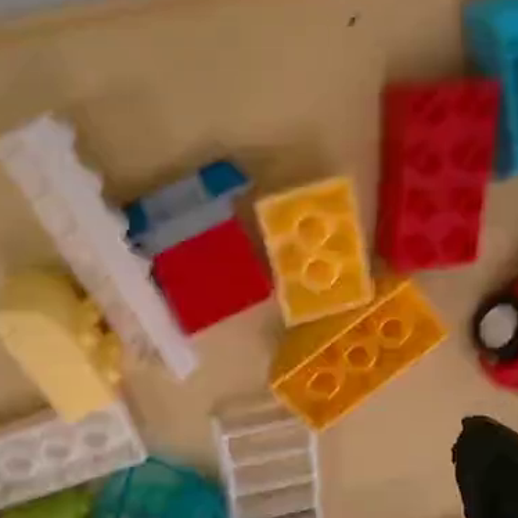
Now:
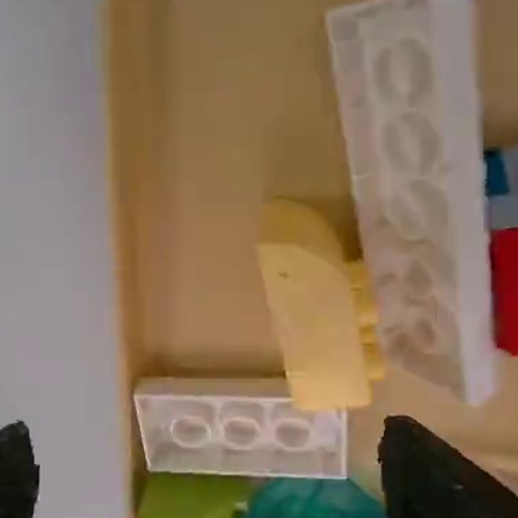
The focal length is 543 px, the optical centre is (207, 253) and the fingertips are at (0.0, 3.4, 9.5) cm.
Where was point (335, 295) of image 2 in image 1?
[53, 333]
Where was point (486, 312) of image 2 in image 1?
[169, 310]
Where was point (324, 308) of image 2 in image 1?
[49, 344]
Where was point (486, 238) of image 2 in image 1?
[147, 263]
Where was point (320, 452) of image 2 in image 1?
[127, 445]
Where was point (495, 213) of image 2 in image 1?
[147, 245]
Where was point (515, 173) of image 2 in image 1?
[155, 212]
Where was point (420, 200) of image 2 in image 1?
[89, 251]
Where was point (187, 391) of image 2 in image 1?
[6, 435]
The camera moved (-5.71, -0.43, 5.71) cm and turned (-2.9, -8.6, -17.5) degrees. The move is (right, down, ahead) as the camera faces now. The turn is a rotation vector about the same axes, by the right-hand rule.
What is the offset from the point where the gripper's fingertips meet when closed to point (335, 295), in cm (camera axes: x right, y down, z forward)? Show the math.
Match in image 1: (53, 333)
Lens distortion: small
With the camera's turn undone = (53, 333) rotated by (2.9, 8.6, 17.5) degrees = (125, 267)
Disparity in x = 125 - 335 = -210 px
Pixels from centre = 125 - 207 = -82 px
Depth = (focal length * move right - pixels from centre * move ahead) / disparity = (543 * (-5.71) - (-82) * 5.71) / (-210) = (-3100.53 - (-468.22)) / (-210) = -2632.31 / (-210) = 12.5 cm
Right of the camera = (x - centre x) * depth / focal length = (335 - 207) * 12.5 / 543 = 2.9 cm
Down from the camera = (y - centre y) * depth / focal length = (295 - 253) * 12.5 / 543 = 1.0 cm
Offset = (right, down, depth) - fingertips = (2.9, 1.0, 12.5) - (0.0, 3.4, 9.5) = (2.9, -2.4, 3.0) cm
Between the fingers? no
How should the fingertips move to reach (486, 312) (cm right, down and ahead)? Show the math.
Match in image 1: (169, 310)
Lens distortion: small
With the camera's turn undone = (169, 310) rotated by (2.9, 8.6, 17.5) degrees = (238, 281)
Disparity in x = 238 - 486 = -248 px
Pixels from centre = 238 - 207 = 31 px
Depth = (focal length * move right - pixels from centre * move ahead) / disparity = (543 * (-5.71) - 31 * 5.71) / (-248) = (-3100.53 - 177.01) / (-248) = -3277.54 / (-248) = 13.2 cm
Right of the camera = (x - centre x) * depth / focal length = (486 - 207) * 13.2 / 543 = 6.8 cm
Down from the camera = (y - centre y) * depth / focal length = (312 - 253) * 13.2 / 543 = 1.4 cm
Offset = (right, down, depth) - fingertips = (6.8, 1.4, 13.2) - (0.0, 3.4, 9.5) = (6.8, -2.0, 3.7) cm
Between the fingers? no
